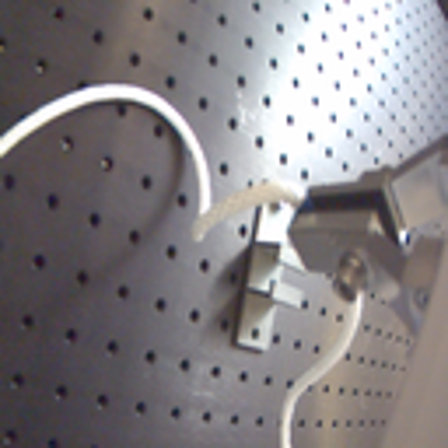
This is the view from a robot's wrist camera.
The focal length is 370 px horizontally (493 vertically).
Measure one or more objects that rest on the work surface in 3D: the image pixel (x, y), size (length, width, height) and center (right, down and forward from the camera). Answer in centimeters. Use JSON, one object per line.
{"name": "metal bracket", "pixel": [271, 250], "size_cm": [8.1, 3.2, 2.9], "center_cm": [3.6, 2.7, 25.2]}

